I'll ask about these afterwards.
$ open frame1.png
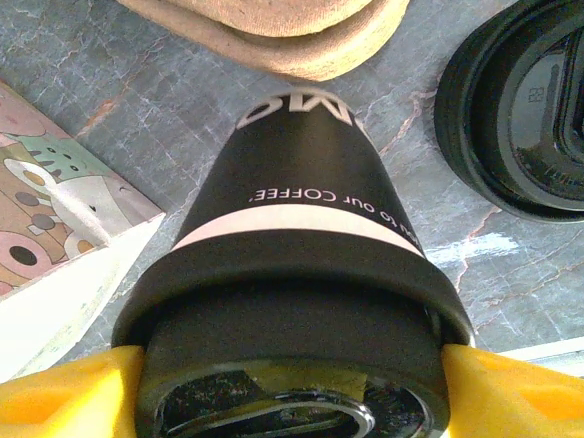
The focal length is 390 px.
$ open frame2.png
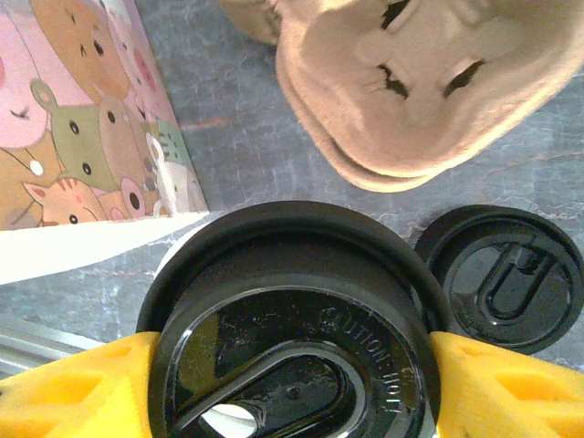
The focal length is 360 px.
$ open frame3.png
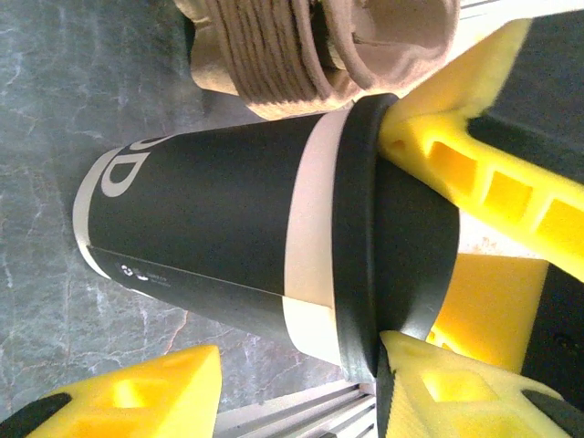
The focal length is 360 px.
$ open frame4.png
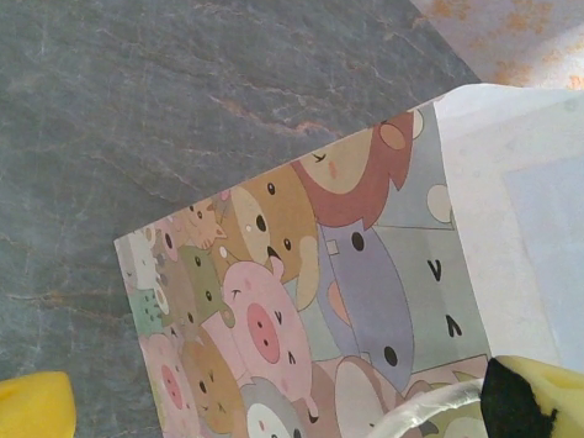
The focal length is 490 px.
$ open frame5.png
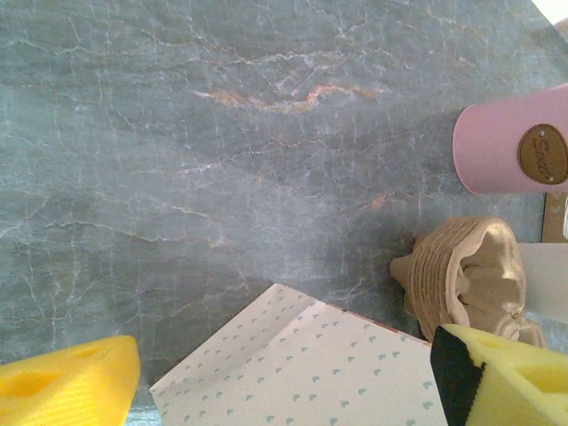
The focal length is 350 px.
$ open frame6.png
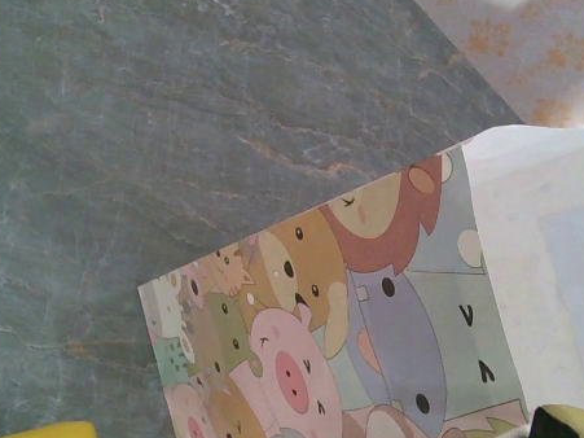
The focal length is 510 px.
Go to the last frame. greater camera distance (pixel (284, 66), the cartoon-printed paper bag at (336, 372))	pixel (284, 66)
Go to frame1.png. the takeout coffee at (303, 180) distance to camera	9.5 cm
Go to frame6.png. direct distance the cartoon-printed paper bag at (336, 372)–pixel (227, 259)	8.3 cm
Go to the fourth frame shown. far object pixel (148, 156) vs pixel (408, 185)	pixel (148, 156)
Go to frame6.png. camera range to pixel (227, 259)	24.1 cm
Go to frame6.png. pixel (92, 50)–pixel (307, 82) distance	19.1 cm
